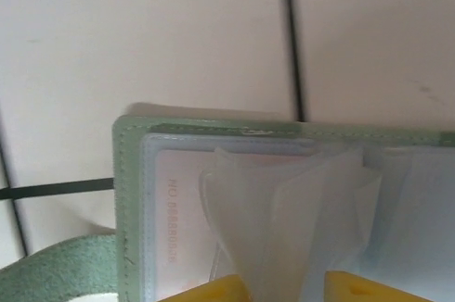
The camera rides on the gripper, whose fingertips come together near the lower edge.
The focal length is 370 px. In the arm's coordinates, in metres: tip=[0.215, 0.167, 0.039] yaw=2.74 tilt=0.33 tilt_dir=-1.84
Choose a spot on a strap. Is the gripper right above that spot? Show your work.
Strap: pixel (75, 268)
Spot straight below the gripper: (286, 289)
Gap right in the picture ≈ -0.071 m
Gap up in the picture ≈ -0.003 m
Picture right, in the arm's axes = (cos(yaw), sin(yaw)) = (cos(2.74), sin(2.74)) = (-0.920, 0.391)
Picture up, in the arm's axes = (-sin(yaw), cos(yaw)) = (-0.391, -0.920)
Move = gap right × picture right + gap up × picture up = -0.071 × (-0.920, 0.391) + (-0.003) × (-0.391, -0.920) = (0.066, -0.025) m
New position = tip + move = (0.215, 0.167) + (0.066, -0.025) = (0.281, 0.142) m
Length of the move = √(0.066² + (-0.025)²) = 0.071 m
Lined up (within 0.02 m)? 0.071 ≥ 0.02, so no
